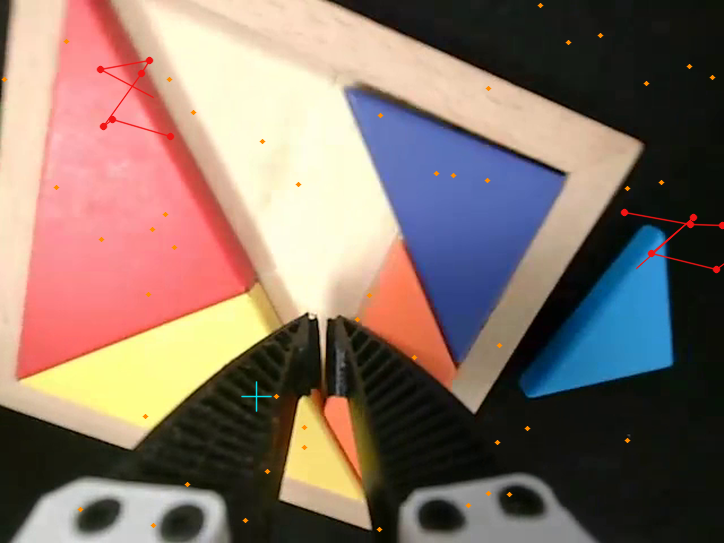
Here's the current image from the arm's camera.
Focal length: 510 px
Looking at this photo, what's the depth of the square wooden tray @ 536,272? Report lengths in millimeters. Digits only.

115

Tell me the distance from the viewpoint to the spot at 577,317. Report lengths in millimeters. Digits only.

120

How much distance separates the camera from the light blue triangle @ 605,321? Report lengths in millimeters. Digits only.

116

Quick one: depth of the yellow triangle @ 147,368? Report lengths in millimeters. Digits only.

132

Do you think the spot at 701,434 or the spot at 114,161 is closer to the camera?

spot at 114,161

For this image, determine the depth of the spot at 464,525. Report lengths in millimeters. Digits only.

73

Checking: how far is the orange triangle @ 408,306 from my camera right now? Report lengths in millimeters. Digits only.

121

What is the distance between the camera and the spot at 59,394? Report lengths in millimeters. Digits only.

138

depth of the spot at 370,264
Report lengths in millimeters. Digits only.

122

